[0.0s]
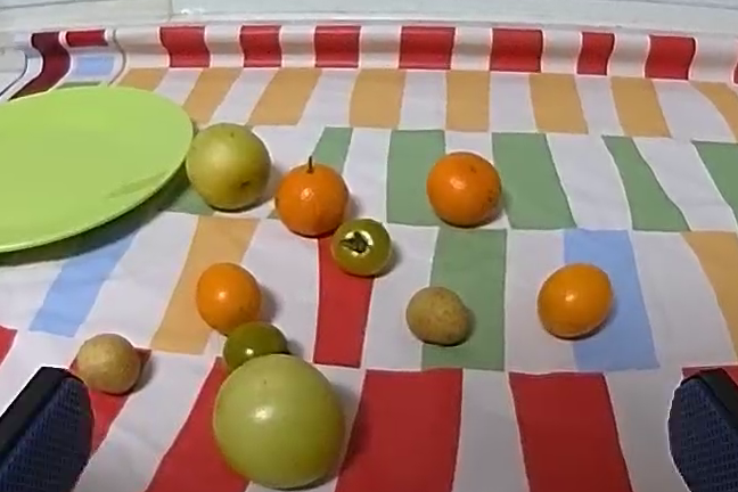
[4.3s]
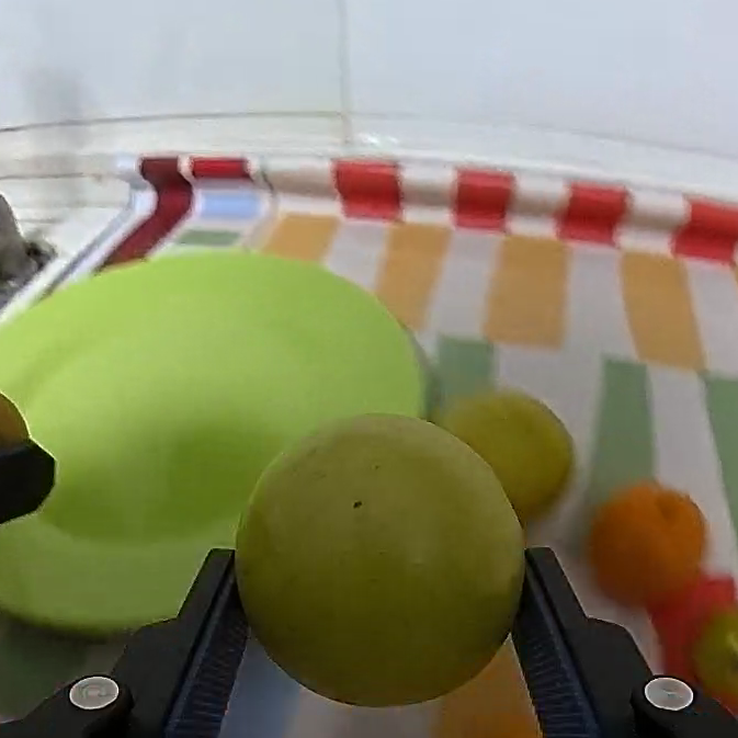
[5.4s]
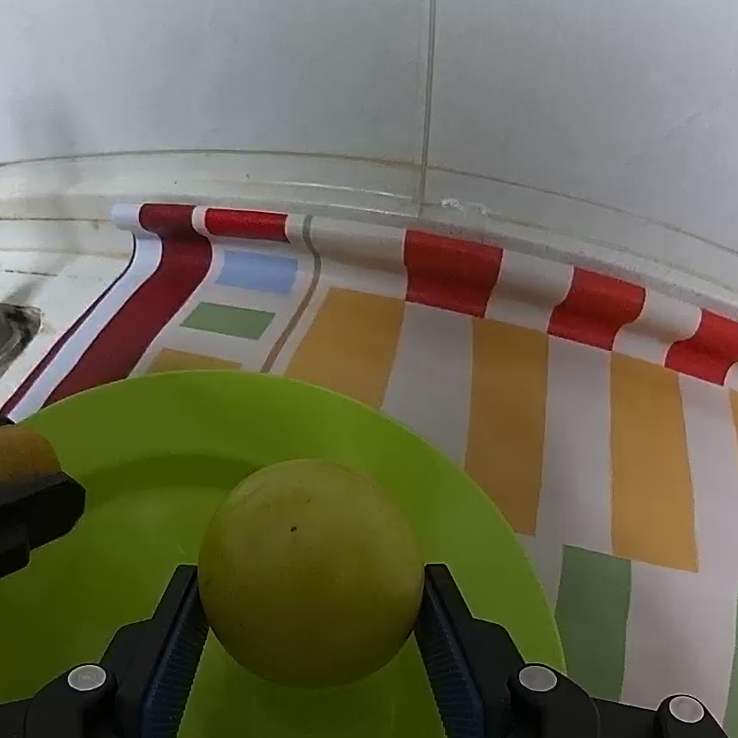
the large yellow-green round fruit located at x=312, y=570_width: 4.4 cm
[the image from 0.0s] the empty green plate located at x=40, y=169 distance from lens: 44.3 cm
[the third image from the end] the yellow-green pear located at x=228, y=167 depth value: 38.6 cm
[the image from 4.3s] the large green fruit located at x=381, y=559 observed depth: 9.3 cm
